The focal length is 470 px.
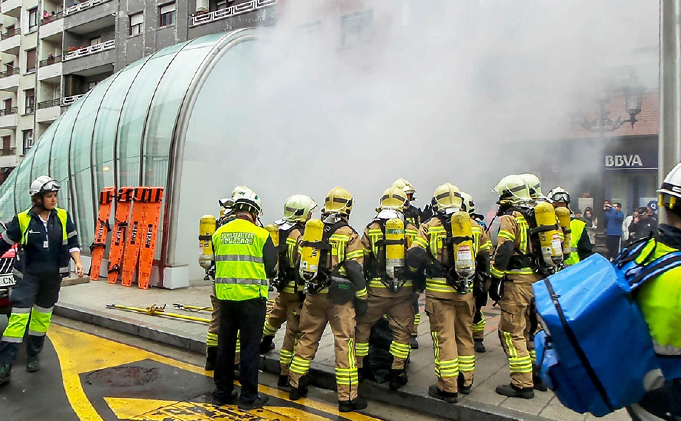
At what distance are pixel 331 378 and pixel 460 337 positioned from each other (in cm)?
116

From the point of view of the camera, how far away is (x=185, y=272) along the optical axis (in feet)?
26.5

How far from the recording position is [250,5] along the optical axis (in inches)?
654

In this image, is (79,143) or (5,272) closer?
(5,272)

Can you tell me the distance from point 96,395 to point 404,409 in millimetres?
2422

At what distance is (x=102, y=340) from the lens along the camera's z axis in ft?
17.6

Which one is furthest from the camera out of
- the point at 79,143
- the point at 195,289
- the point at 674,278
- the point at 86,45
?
the point at 86,45

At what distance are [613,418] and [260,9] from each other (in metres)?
14.7

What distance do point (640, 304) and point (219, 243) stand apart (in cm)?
288

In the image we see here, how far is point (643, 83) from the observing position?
5297 millimetres

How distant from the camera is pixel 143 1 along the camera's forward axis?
20.1 meters

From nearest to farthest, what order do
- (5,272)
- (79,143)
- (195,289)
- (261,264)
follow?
(261,264) < (5,272) < (195,289) < (79,143)

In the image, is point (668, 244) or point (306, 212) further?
point (306, 212)

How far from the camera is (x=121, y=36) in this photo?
68.3ft

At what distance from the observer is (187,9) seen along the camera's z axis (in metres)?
18.3

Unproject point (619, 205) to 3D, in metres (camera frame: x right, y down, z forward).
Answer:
(5.73, -0.09, 9.80)

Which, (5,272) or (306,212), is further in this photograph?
(5,272)

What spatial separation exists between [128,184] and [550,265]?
762cm

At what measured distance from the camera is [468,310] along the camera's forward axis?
12.0ft

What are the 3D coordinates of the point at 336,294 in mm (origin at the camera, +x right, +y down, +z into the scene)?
(-34, 647, 3660)

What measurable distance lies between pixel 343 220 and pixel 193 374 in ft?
6.61

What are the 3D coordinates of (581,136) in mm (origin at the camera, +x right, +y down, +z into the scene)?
(3563, -1086, 7024)

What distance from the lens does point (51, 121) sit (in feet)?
82.9
